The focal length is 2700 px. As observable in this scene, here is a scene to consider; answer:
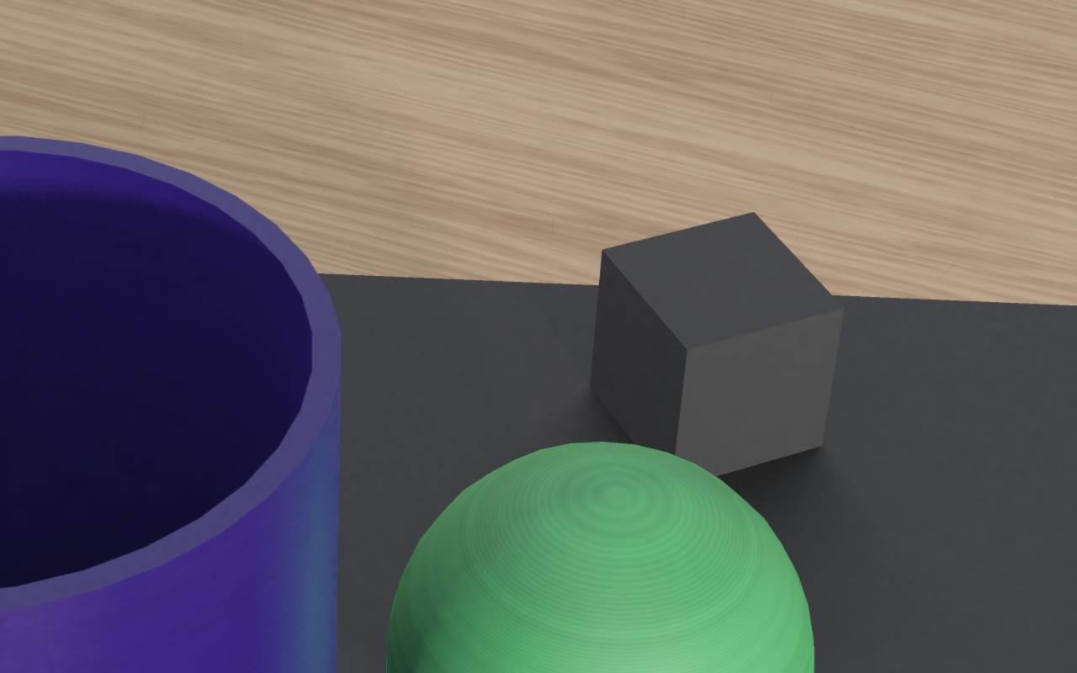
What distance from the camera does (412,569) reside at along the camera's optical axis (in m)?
0.352

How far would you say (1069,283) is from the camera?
1.078 metres

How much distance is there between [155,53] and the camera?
1.174 metres

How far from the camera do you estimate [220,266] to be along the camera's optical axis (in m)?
0.306

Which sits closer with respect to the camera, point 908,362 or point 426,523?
point 426,523

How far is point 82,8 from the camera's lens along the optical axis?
1200 mm

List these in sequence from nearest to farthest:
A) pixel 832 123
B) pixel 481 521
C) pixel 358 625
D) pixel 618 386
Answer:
pixel 481 521
pixel 358 625
pixel 618 386
pixel 832 123

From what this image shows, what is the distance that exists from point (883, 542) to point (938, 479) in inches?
0.75

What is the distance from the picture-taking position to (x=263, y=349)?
0.306 meters

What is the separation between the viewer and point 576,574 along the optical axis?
1.093ft

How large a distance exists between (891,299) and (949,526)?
0.060m

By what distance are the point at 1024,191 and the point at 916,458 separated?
70.8 centimetres

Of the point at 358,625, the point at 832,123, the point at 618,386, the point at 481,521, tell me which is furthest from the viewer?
the point at 832,123

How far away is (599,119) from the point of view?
115.3 cm

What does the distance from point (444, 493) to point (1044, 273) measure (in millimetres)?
693

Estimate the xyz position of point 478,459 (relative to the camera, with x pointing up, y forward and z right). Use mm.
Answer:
(-20, 433, -10)

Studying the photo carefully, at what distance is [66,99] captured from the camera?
1.141 meters

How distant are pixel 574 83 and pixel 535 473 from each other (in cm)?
83.7

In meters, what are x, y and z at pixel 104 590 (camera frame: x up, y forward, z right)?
(-0.024, 0.252, -0.041)

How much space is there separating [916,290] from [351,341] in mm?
639

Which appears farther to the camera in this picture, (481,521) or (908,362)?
(908,362)

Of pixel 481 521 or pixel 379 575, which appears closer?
pixel 481 521

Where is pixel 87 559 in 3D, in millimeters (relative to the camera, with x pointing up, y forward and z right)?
(-29, 346, -58)
